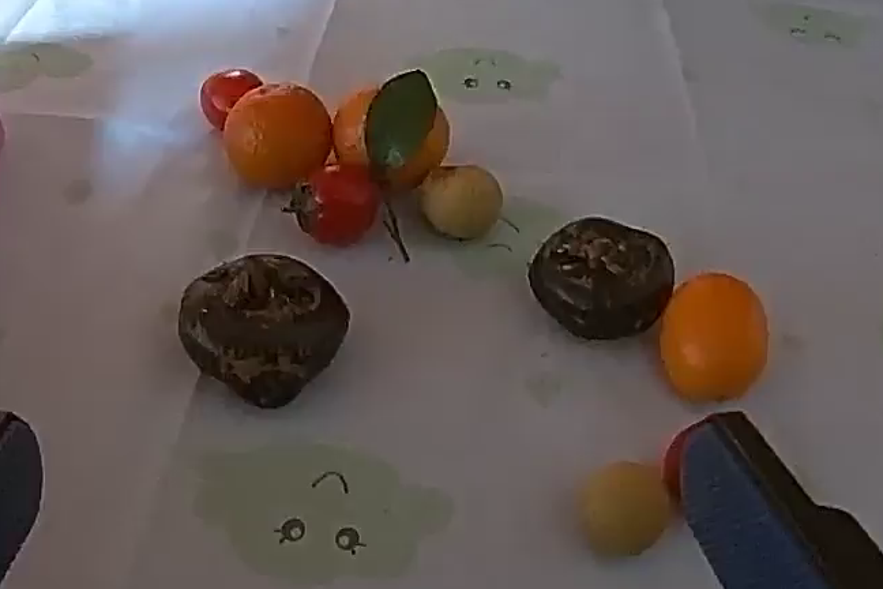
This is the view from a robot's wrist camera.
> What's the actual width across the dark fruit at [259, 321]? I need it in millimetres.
About 45 mm, judging by the image.
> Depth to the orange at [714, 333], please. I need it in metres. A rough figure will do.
The depth is 0.22 m.
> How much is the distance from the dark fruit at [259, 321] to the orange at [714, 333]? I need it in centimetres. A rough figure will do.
Straight line: 13 cm.
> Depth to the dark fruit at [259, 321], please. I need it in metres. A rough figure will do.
Looks like 0.23 m.
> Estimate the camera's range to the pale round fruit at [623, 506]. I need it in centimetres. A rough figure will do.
That's 19 cm.
